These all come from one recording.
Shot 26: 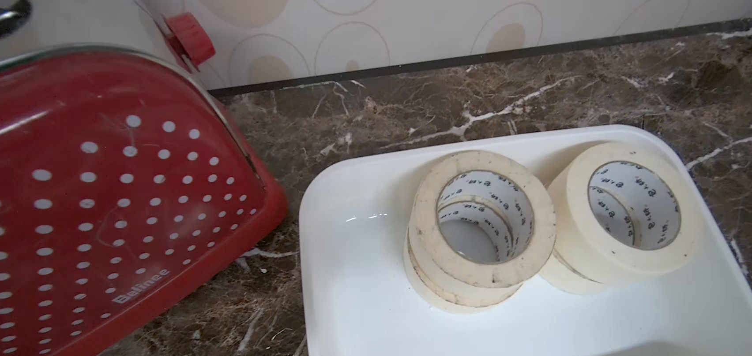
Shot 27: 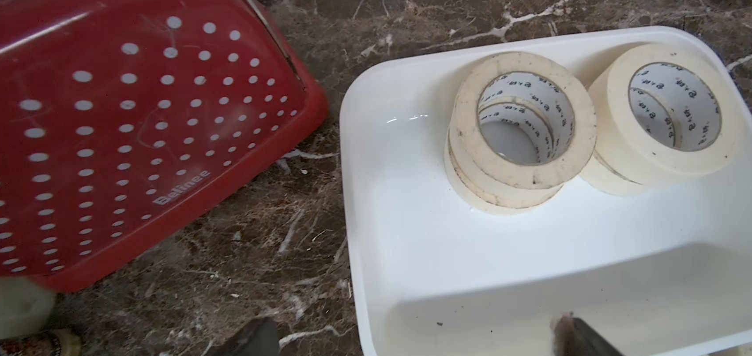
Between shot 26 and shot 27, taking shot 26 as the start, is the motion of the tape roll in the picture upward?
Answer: Yes
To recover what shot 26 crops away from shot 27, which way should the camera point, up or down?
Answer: Down
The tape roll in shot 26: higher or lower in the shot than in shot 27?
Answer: Lower
